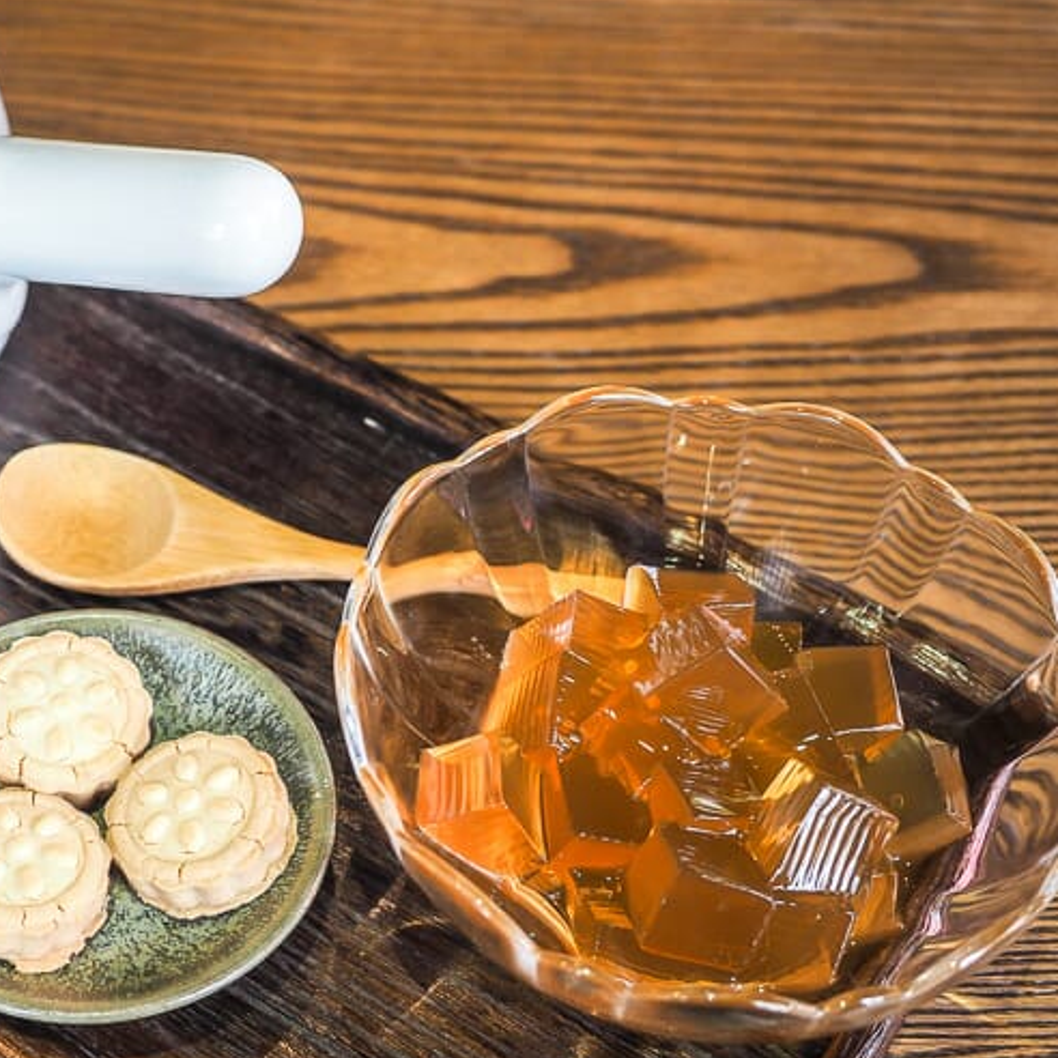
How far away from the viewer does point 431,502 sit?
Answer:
52.1 centimeters.
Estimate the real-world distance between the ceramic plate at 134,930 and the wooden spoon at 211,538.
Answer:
8.6 centimeters.
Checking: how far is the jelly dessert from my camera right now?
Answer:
48.9 centimeters.
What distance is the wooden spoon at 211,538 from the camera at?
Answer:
55.2 centimeters.
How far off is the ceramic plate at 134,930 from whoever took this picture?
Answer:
50.3 centimeters.
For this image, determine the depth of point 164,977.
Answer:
49.4 centimeters.
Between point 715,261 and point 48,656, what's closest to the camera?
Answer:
Point 48,656.
